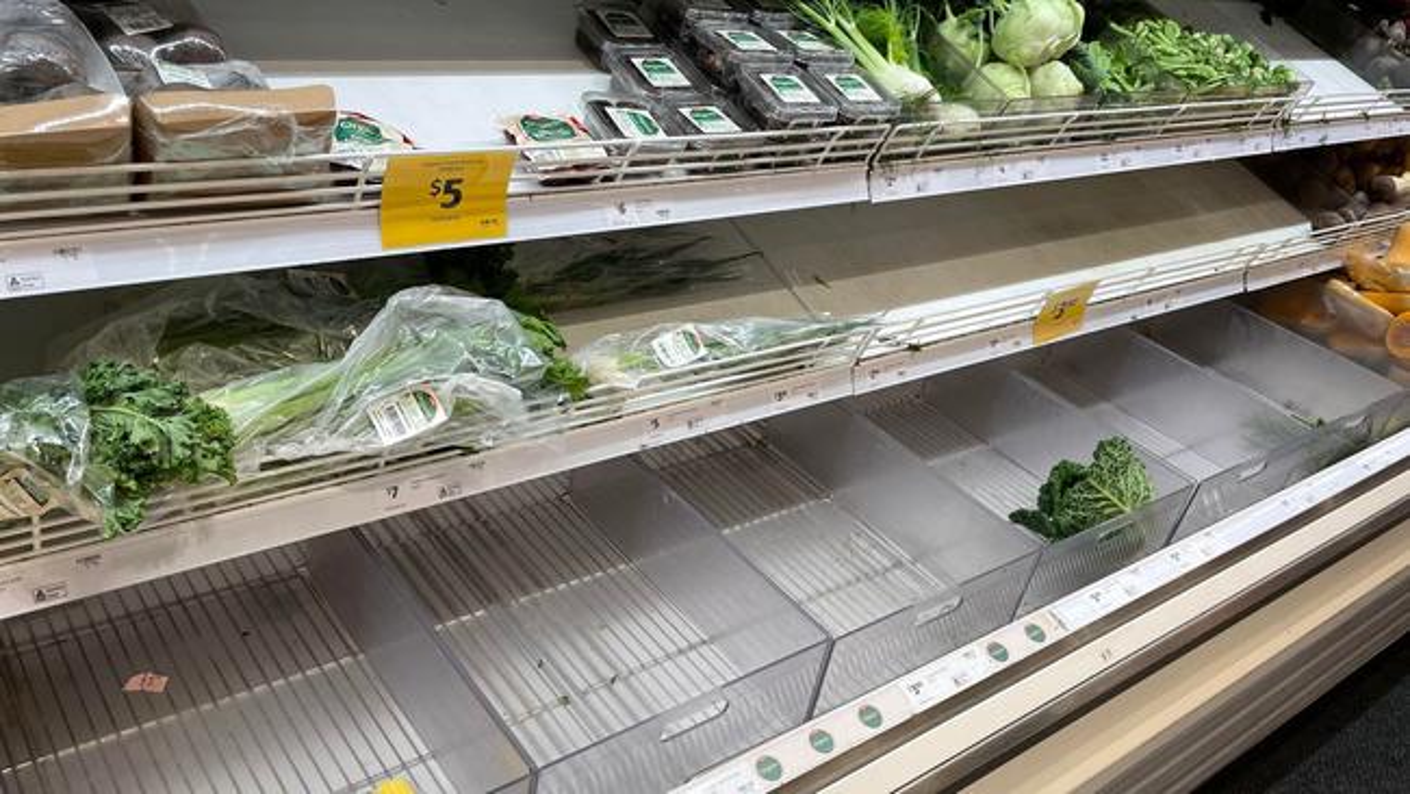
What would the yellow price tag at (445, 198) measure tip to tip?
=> 0.4 ft
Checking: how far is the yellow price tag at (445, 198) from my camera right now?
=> 5.4 ft
